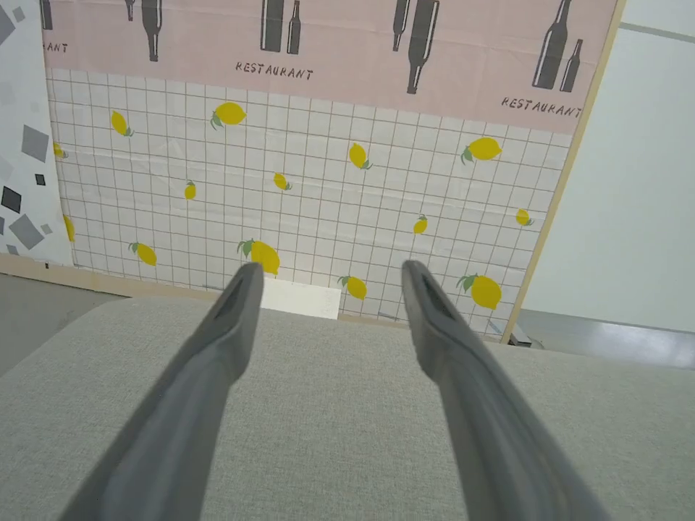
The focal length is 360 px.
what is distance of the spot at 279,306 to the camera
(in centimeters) 86.3 cm
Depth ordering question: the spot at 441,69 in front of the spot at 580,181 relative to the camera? yes
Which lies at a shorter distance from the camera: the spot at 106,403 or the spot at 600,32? the spot at 106,403
